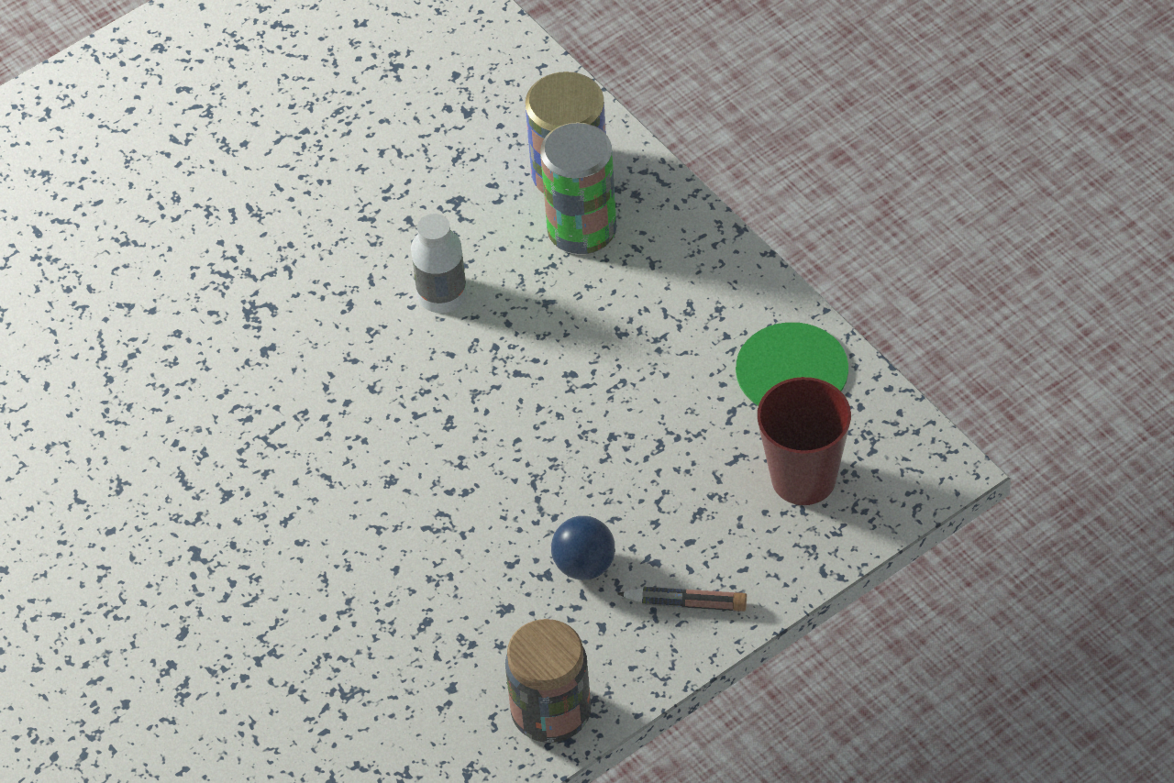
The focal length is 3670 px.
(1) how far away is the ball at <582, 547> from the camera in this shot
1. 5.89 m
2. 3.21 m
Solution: 2. 3.21 m
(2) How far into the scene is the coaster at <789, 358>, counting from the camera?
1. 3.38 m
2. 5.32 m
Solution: 1. 3.38 m
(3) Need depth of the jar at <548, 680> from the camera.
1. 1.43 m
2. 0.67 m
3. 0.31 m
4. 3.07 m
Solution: 4. 3.07 m
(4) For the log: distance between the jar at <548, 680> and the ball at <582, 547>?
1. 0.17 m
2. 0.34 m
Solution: 1. 0.17 m
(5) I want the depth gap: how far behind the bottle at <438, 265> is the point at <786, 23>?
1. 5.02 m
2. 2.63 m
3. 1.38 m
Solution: 3. 1.38 m
